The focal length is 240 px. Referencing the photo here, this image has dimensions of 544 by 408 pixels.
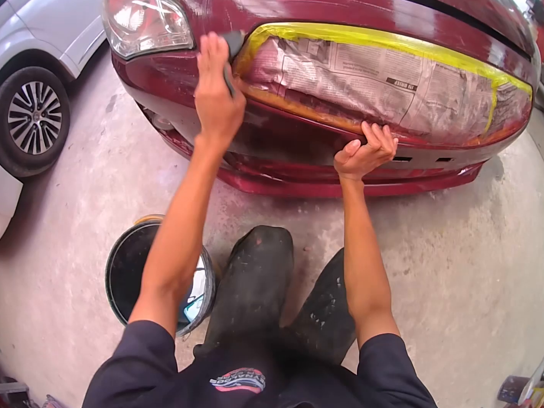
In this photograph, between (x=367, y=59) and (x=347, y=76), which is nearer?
(x=367, y=59)

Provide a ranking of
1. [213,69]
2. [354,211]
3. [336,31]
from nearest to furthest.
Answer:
[336,31] < [213,69] < [354,211]

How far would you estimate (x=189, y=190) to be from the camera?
0.342 meters

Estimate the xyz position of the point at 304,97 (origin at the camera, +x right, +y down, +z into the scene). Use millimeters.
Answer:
(57, -180, 368)

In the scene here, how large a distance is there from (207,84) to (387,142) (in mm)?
329

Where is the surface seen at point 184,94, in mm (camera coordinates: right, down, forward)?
(-167, -213, 401)

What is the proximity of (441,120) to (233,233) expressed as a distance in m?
0.775

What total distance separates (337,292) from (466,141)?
0.469 meters

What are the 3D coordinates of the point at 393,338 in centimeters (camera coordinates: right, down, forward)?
(17.1, 18.5, 25.6)

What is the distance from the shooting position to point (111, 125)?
117.1cm

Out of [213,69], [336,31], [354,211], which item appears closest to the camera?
[336,31]

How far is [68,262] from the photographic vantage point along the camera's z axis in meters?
0.846

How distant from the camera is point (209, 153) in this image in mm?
355

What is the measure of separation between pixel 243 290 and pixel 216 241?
43.5 centimetres

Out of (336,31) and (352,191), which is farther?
(352,191)

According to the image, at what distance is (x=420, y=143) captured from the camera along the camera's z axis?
0.408m

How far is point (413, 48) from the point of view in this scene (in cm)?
24.9

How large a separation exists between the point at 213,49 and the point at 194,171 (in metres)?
0.196

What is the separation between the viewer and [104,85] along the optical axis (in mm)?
1243

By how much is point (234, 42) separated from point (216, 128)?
141mm

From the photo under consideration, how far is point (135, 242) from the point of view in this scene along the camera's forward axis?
1.970 ft

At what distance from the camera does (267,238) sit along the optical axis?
1.769ft
